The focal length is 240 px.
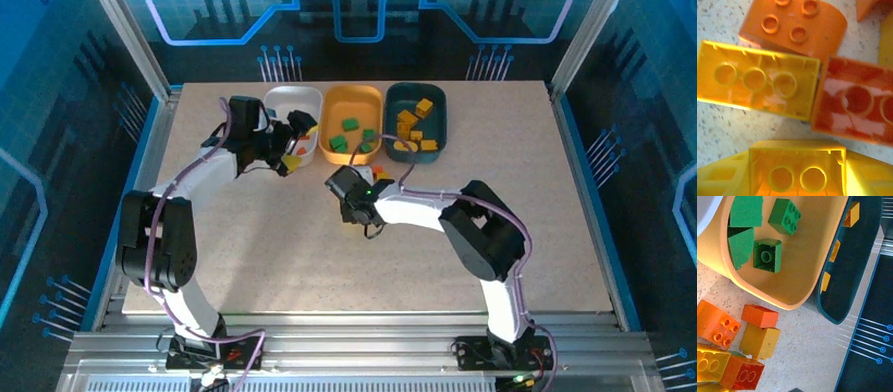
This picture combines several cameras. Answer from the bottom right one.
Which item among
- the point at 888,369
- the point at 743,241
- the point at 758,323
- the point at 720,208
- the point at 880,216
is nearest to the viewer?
the point at 720,208

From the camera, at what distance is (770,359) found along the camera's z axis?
375 mm

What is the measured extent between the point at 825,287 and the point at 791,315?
0.277 feet

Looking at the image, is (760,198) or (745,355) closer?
(760,198)

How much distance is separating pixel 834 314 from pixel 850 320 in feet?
0.957

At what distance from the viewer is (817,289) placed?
0.298 metres

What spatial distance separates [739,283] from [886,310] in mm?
702

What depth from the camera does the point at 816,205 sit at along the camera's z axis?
1.019 feet

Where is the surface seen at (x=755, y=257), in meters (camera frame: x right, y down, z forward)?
(-0.045, -0.042, 0.274)

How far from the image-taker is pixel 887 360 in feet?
2.466

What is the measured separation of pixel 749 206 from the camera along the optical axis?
20.8 centimetres

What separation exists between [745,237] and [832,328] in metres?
0.418

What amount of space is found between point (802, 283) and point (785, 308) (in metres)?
0.054

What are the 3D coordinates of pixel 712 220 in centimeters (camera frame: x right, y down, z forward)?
(-5.3, -4.7, 15.1)

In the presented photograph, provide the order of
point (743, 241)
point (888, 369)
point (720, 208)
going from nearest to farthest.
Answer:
1. point (720, 208)
2. point (743, 241)
3. point (888, 369)

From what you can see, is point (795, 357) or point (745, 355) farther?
point (795, 357)

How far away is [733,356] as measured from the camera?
261mm

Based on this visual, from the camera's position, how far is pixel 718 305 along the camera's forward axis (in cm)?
25.4

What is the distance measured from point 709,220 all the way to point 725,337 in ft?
0.463

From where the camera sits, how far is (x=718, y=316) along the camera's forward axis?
23.3 centimetres

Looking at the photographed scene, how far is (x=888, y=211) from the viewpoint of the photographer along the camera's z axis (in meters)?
0.634

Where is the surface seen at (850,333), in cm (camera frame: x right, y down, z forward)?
(16.6, 11.6, 72.9)

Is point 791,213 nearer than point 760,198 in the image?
No
